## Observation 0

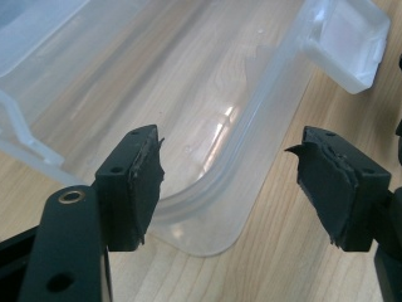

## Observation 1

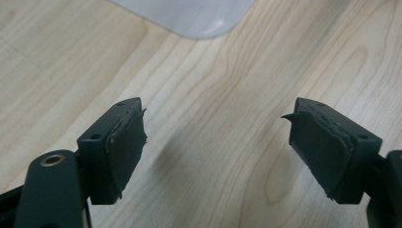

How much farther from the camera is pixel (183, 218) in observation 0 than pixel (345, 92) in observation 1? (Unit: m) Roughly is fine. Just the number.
0.08
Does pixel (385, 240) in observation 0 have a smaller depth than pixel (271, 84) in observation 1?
Yes.
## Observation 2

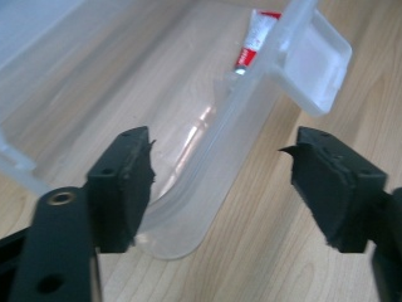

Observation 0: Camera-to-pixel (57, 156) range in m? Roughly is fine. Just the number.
0.26
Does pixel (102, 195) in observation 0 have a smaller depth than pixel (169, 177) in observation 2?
Yes.
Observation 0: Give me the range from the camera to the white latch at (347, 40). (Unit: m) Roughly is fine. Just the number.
0.17
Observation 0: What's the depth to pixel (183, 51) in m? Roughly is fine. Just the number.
0.30
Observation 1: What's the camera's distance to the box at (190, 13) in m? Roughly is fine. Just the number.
0.15
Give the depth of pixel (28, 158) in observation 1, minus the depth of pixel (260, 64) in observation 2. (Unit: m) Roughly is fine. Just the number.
-0.04
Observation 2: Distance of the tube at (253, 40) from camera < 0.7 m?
Yes.
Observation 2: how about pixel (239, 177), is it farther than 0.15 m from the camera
Yes.
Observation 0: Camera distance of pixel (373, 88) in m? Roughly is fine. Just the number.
0.23
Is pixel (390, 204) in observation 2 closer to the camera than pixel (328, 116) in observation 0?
Yes.
